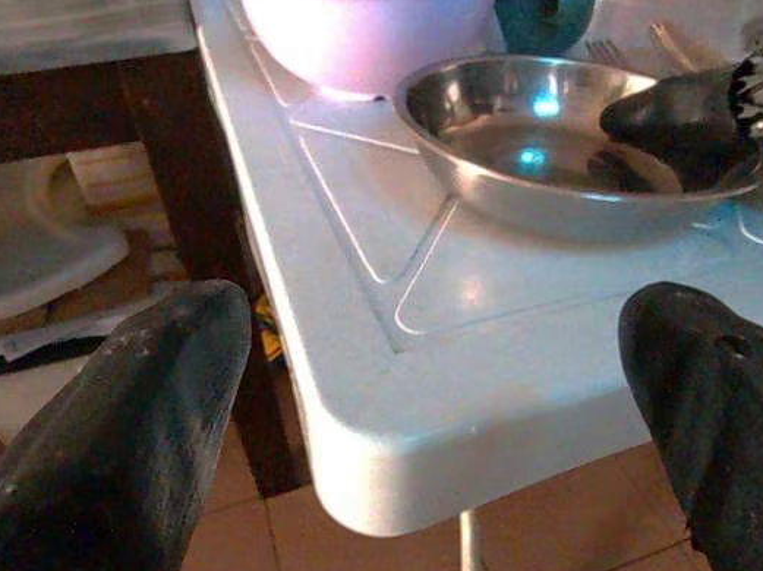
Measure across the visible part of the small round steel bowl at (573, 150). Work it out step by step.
Actual size ≈ 12.3 cm
Edge pixels: (406, 123), (756, 181)
Size in the image = sqrt((756 - 406)^2 + (181 - 123)^2) = 355 px
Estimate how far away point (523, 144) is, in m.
0.28
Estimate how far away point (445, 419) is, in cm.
16.6
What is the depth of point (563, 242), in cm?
22.4
